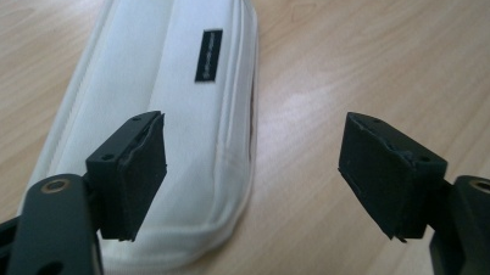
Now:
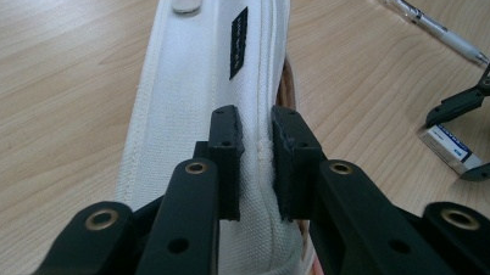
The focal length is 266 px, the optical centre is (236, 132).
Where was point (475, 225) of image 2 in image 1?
on the gripper
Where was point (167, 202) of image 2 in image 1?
on the gripper
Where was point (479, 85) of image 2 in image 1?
moved
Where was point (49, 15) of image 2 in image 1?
[117, 52]
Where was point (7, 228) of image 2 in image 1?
out of view
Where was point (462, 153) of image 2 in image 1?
out of view
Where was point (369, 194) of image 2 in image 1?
on the gripper
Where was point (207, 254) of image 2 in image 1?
on the gripper
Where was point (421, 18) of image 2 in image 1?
out of view
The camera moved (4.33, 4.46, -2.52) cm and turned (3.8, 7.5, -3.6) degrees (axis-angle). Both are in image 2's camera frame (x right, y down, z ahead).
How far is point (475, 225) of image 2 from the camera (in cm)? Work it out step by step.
Same point in image 1: it moves with the camera, so can't triangulate
Estimated depth ≈ 5.7 cm
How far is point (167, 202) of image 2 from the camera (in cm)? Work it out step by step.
Same point in image 1: it moves with the camera, so can't triangulate
Estimated depth ≈ 6.3 cm
